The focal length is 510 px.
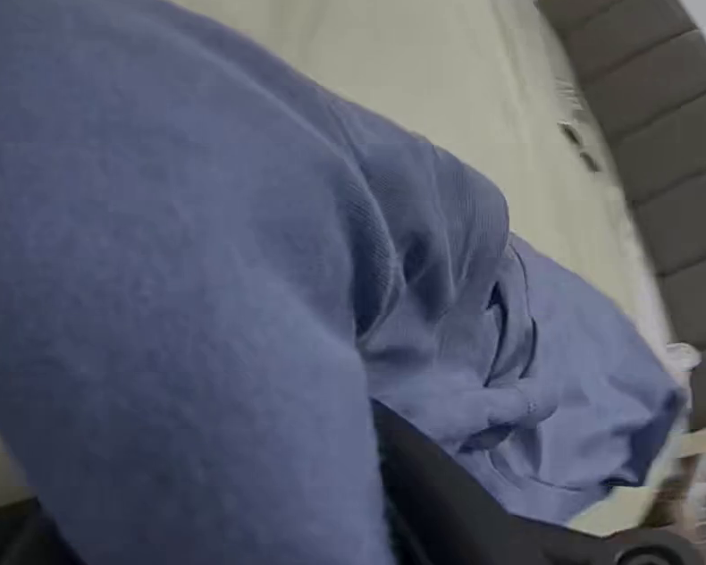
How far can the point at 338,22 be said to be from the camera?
8.76 inches

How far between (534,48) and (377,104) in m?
0.667

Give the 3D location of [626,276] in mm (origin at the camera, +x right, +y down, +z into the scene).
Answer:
(397, 12, 685)

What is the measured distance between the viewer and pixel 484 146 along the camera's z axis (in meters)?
0.336

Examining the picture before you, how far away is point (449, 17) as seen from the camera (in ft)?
1.296

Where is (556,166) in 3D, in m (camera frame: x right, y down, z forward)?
(0.223, -0.114, 0.517)

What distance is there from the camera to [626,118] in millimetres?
984

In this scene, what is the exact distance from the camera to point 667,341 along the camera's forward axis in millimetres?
847

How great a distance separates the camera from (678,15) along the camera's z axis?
0.904 m

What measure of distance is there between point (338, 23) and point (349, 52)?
0.016m

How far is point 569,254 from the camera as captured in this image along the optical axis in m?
0.439

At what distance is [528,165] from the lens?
41.9 cm

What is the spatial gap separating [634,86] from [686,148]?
193 millimetres

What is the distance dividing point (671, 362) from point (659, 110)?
1.735 feet

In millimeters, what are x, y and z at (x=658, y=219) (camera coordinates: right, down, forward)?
(622, -90, 926)

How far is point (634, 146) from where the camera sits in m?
0.967
